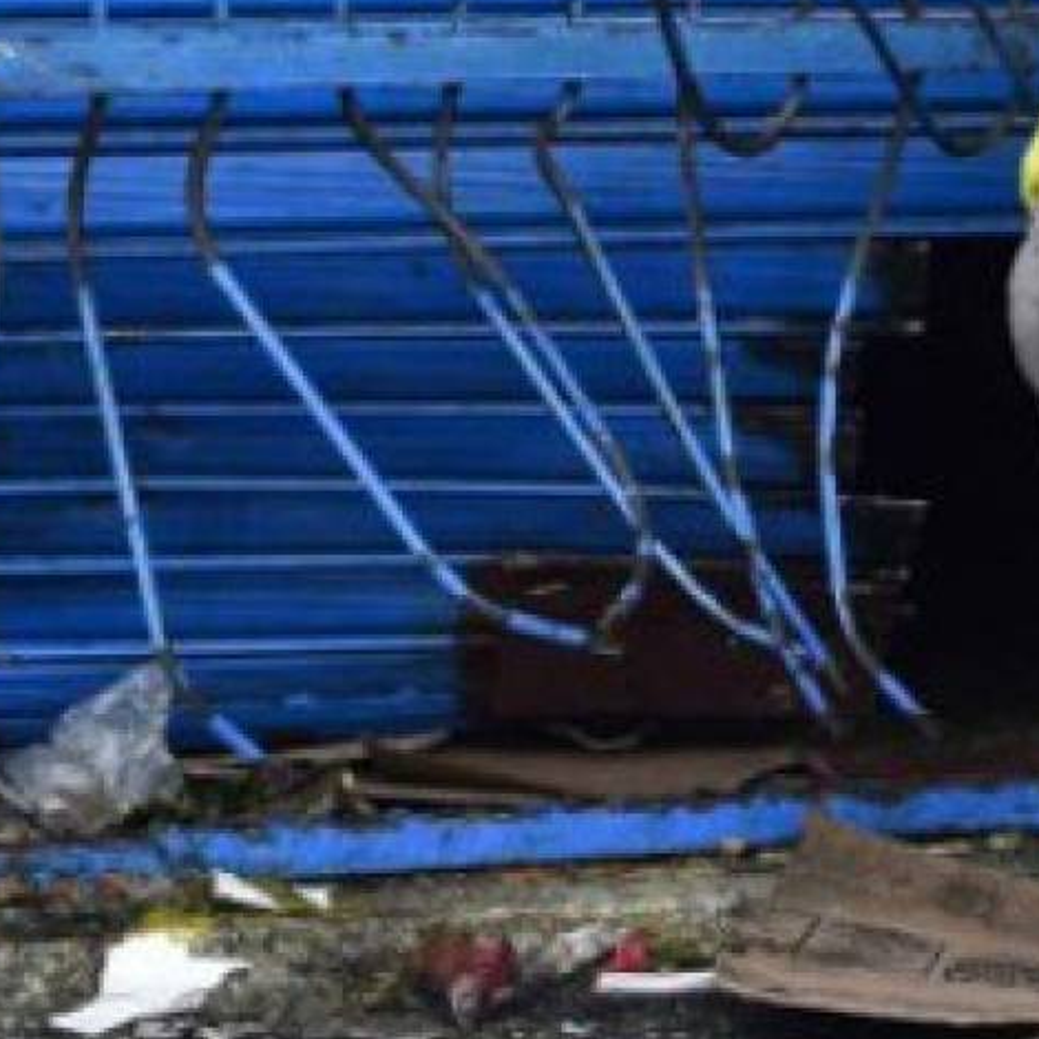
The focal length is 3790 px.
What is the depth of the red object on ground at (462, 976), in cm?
456.6
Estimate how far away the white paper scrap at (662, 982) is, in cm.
459.4
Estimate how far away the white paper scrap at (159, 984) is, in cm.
457.0
